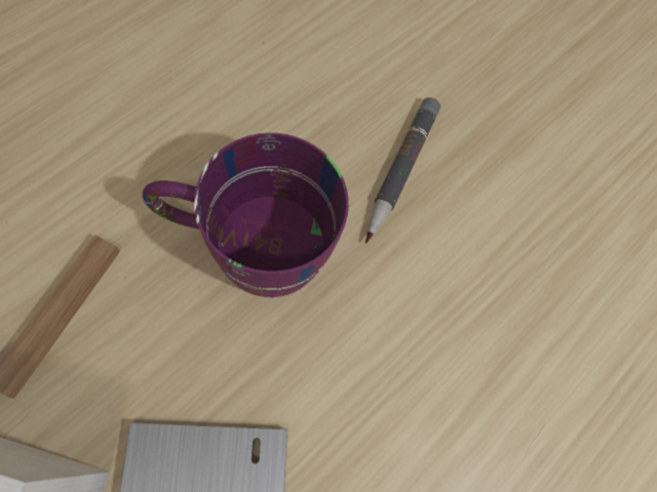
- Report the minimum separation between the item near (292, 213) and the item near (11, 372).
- approx. 4 centimetres
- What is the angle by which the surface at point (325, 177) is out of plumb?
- approx. 3 deg
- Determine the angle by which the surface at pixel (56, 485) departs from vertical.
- approx. 0 deg
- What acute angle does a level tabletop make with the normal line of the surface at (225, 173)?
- approx. 4 deg
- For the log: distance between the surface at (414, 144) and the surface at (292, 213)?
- approx. 11 centimetres
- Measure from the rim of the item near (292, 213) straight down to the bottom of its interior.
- approx. 8 centimetres
